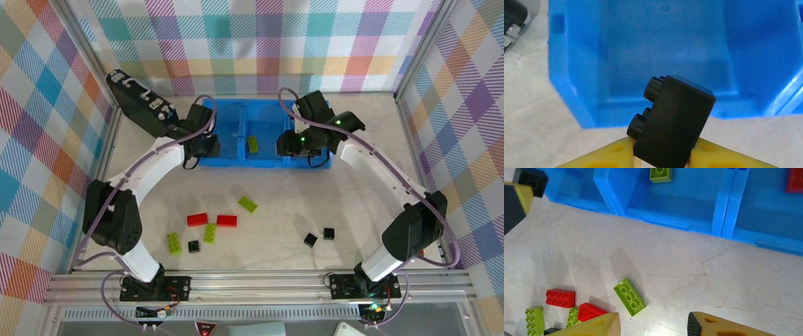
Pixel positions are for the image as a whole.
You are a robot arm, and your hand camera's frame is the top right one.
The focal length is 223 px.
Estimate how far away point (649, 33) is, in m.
0.234
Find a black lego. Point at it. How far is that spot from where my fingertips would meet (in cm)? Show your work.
Where the fingertips would meet: at (661, 150), depth ≈ 9.3 cm
Black lego: at (674, 124), depth ≈ 7.7 cm
Forward = object depth − fingertip depth = 7.7 − 9.3 = -1.6 cm
Right of the fingertips ≈ 0.4 cm
Down from the fingertips ≈ -1.5 cm
Distance = √(forward² + right² + down²) = √((-1.6)² + 0.4² + (-1.5)²) = 2.2 cm
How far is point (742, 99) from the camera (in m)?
0.181
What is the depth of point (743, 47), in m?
0.201
